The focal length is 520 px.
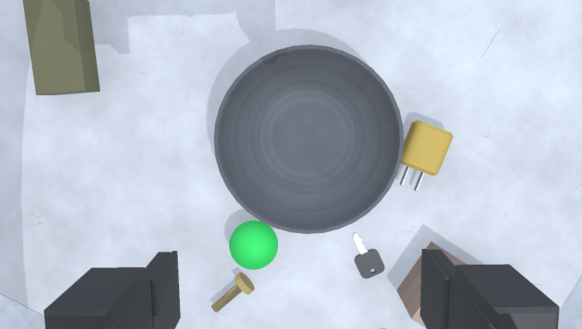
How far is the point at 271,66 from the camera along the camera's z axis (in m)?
0.399

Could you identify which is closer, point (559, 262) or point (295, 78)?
point (295, 78)

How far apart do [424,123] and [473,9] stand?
0.336 ft

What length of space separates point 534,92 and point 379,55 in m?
0.132

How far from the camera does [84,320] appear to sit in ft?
0.371

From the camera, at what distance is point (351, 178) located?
16.80 inches

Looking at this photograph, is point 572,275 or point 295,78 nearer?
point 295,78

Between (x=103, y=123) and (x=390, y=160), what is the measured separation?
0.237m

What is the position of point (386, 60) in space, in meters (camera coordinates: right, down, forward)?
(0.077, -0.085, 0.425)

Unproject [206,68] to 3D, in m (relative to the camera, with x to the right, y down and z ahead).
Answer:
(-0.069, -0.079, 0.427)

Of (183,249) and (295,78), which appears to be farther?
(183,249)

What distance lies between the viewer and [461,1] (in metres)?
0.418

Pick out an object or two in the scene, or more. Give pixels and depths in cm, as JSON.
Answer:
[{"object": "key", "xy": [367, 260], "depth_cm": 44.3}, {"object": "bolt", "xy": [235, 291], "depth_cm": 43.8}, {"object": "plug", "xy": [425, 149], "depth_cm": 40.9}, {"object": "block", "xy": [62, 46], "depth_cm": 39.4}, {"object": "ball", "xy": [253, 245], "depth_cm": 40.5}, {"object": "bowl", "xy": [309, 139], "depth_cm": 43.0}]

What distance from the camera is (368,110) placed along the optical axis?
1.364 feet

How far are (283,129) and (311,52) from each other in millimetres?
70

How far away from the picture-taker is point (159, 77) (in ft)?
1.405

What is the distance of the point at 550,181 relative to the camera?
0.436m

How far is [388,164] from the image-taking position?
404 millimetres
